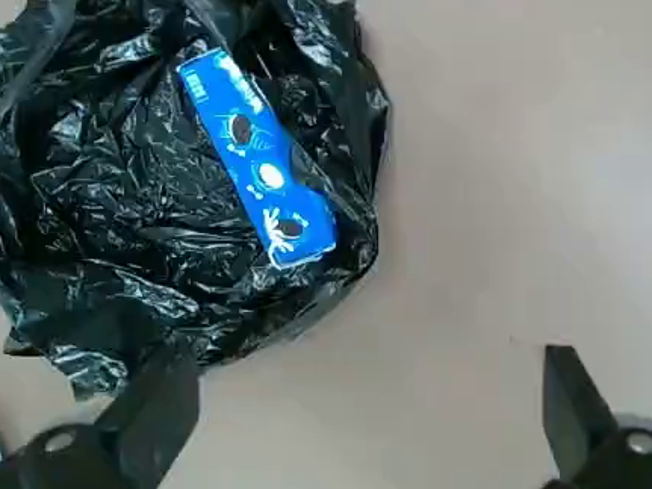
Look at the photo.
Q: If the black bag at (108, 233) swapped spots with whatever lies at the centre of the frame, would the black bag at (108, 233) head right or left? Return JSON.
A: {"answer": "right"}
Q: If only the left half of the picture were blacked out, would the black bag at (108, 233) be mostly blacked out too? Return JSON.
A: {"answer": "yes"}
